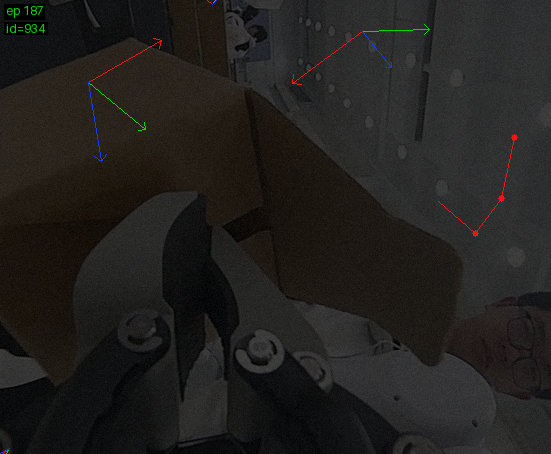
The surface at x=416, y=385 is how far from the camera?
464 mm
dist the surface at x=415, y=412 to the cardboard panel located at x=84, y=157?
424 mm
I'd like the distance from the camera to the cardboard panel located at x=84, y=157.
112 mm
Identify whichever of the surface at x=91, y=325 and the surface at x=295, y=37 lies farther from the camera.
the surface at x=295, y=37
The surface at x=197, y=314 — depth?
119 mm
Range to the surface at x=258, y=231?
155 mm
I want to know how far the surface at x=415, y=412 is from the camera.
441 mm
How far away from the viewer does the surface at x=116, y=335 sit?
83 mm
